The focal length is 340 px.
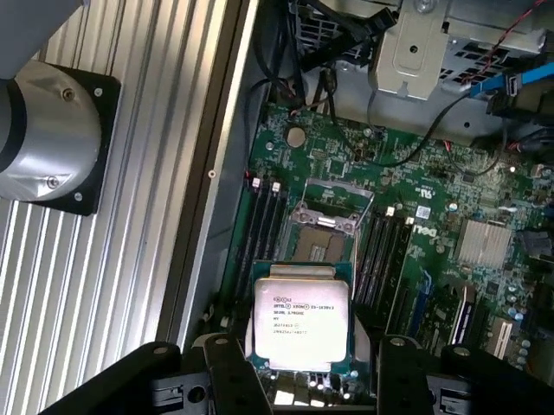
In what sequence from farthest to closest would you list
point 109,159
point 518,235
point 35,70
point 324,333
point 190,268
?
point 109,159, point 35,70, point 518,235, point 190,268, point 324,333

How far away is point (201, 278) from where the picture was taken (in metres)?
0.226

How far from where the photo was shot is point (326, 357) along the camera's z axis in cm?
14.1

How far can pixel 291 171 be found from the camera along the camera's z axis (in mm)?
357

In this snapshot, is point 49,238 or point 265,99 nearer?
point 265,99

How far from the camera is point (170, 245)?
0.395 metres

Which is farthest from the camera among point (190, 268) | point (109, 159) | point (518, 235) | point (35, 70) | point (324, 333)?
point (109, 159)

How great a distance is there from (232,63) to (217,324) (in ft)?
0.858

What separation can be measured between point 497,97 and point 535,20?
0.057 metres

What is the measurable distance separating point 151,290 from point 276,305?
0.299 metres

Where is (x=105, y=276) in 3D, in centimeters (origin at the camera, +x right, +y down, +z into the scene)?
(-20.3, 7.7, 40.1)

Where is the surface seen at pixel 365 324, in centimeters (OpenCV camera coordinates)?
(3.3, 4.2, 12.7)

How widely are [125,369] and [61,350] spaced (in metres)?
0.414

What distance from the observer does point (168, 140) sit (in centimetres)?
38.9

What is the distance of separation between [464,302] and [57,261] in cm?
43.6

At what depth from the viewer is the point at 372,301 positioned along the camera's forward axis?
0.355 m

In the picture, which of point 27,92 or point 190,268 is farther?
point 27,92

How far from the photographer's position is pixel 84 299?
15.93 inches

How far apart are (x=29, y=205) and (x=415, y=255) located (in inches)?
17.48

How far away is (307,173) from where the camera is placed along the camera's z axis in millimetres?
356

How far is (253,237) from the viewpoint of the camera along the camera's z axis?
36.1 centimetres

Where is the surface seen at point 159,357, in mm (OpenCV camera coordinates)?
(-32, 40, 93)

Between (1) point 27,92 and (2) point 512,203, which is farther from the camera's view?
(2) point 512,203
